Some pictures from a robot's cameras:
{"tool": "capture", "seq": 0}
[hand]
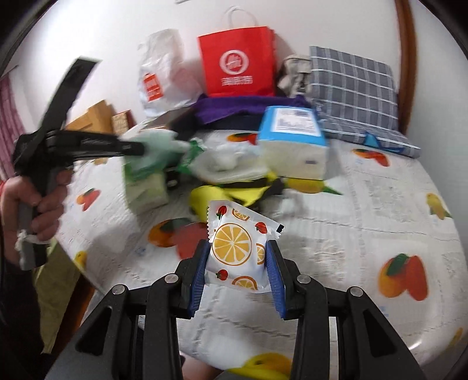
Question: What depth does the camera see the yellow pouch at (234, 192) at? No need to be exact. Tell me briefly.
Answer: 0.19m from the camera.

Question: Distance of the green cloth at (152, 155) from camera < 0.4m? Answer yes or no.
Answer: yes

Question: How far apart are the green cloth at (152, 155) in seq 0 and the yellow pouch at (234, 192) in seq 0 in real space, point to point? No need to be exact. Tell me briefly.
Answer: My estimate is 0.12m.

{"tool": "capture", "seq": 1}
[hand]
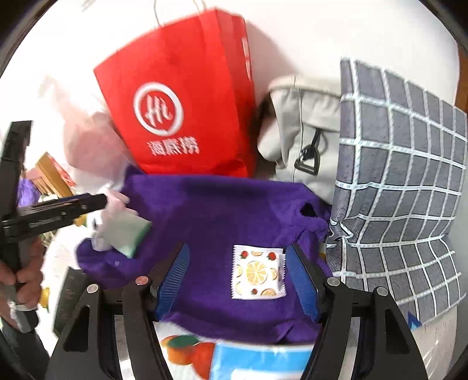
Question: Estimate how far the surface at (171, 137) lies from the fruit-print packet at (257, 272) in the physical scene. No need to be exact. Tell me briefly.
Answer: Straight line: 0.22m.

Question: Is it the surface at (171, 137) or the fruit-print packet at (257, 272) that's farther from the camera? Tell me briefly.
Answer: The surface at (171, 137), I'd say.

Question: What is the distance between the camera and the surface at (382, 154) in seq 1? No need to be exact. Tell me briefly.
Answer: 0.13m from the camera.

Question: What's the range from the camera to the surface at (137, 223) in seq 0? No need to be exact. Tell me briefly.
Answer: Its depth is about 0.20m.

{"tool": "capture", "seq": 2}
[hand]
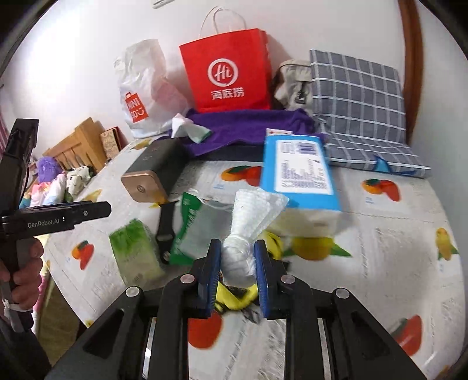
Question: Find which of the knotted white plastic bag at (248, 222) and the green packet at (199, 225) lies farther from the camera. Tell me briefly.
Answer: The green packet sits farther back.

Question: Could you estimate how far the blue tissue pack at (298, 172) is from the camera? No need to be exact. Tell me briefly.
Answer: Its depth is about 0.20m.

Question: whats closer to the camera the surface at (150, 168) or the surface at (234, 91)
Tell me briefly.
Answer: The surface at (150, 168), it seems.

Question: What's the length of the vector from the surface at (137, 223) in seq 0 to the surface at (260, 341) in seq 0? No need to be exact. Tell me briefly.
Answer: I get 0.19m.

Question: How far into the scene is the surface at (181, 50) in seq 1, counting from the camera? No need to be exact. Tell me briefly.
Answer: The camera is 0.15m from the surface at (181, 50) in seq 1.

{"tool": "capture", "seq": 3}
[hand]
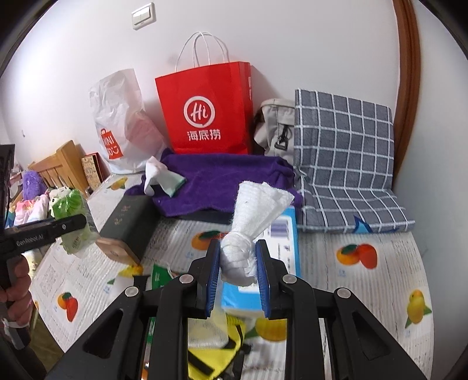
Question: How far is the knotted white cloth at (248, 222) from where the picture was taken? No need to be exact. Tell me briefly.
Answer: I'd estimate 0.12m.

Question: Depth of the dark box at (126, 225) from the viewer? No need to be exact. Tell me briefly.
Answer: About 0.26m from the camera.

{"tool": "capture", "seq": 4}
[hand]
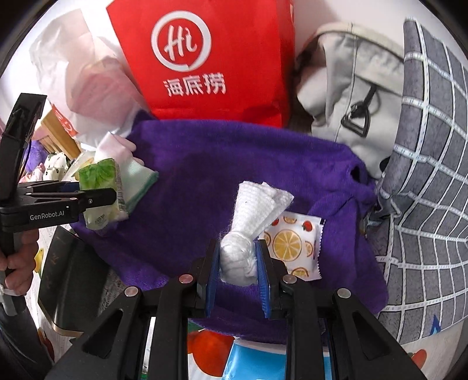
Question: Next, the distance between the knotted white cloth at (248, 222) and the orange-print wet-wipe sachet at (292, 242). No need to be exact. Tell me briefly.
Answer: Close to 0.05m.

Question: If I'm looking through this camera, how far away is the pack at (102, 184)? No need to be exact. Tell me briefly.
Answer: It's about 0.16m away.

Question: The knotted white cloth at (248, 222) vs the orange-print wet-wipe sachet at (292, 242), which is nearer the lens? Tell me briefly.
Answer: That would be the knotted white cloth.

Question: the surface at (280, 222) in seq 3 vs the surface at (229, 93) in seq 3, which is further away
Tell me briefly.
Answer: The surface at (229, 93) in seq 3, I'd say.

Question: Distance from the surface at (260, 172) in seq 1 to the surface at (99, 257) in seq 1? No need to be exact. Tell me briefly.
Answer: I get 0.32m.

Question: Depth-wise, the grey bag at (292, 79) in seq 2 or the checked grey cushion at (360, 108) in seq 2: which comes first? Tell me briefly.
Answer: The checked grey cushion is the nearer one.

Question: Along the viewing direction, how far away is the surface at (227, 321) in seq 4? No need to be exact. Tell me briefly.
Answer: Around 0.11m.

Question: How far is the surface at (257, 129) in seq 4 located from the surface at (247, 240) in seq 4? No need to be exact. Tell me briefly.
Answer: Roughly 0.15m.

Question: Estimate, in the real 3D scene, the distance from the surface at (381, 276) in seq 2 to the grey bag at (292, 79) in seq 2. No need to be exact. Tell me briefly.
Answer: That's roughly 0.47m.

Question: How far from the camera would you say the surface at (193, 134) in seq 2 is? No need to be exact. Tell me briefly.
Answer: I'd say 0.41m.

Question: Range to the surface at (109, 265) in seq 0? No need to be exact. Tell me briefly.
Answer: Somewhere near 0.16m.

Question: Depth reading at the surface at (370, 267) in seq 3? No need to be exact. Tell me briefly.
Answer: About 0.22m from the camera.

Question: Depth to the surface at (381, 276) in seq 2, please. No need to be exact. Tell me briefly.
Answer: The camera is 0.15m from the surface at (381, 276) in seq 2.

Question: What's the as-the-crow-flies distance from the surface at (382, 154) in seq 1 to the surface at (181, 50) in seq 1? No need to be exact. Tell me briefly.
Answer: Close to 0.24m.

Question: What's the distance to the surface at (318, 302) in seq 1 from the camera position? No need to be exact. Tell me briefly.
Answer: The depth is 0.06m.

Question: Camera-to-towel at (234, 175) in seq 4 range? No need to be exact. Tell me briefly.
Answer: Close to 0.21m.

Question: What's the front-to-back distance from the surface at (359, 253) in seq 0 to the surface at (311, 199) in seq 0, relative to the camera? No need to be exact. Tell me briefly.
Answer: Approximately 0.06m.

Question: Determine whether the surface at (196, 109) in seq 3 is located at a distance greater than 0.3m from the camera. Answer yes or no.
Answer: yes

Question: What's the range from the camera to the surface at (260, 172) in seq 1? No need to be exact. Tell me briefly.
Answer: 0.31m or so.

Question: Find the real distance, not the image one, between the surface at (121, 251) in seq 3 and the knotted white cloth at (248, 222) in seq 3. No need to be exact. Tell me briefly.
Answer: Estimated: 0.24m.

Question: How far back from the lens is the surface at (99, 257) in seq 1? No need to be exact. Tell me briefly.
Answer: It's about 0.22m away.

